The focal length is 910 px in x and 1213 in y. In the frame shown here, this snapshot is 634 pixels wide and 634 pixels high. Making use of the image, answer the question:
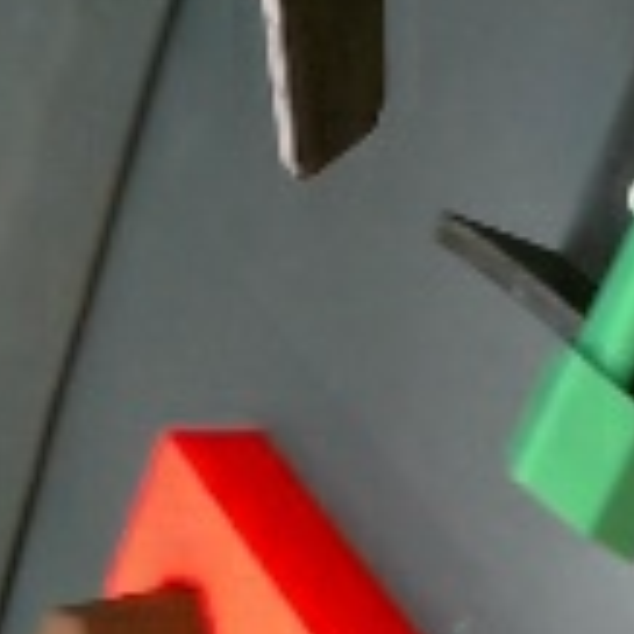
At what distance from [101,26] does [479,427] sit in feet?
0.720

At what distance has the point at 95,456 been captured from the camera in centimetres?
45.8

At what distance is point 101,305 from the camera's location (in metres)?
0.458

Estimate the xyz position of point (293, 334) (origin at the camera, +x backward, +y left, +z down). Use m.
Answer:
(-0.378, 0.009, 0.006)

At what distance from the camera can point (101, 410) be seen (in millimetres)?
456

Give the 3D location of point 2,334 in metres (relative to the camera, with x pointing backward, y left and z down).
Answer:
(-0.460, 0.147, 0.008)

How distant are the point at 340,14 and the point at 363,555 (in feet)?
0.765

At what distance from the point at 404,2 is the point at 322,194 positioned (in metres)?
0.063

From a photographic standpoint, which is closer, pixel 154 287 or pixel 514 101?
pixel 514 101

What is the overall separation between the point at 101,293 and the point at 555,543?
9.90 inches

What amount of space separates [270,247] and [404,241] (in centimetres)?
6.8

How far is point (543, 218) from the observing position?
0.307 metres

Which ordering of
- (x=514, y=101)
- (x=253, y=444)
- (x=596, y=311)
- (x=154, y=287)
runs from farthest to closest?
(x=154, y=287) → (x=253, y=444) → (x=514, y=101) → (x=596, y=311)

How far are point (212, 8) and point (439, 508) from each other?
0.195 metres

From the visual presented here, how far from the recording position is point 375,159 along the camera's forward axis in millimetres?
355

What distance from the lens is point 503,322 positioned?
0.314 meters

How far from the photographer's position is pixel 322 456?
36.5cm

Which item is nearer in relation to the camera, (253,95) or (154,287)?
(253,95)

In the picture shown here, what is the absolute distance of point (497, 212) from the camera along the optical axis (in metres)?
0.319

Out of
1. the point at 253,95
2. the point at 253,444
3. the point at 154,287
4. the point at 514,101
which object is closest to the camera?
the point at 514,101

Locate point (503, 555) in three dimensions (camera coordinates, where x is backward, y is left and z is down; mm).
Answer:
(-308, -65, 62)

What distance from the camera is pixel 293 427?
1.232ft

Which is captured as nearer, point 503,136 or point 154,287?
point 503,136
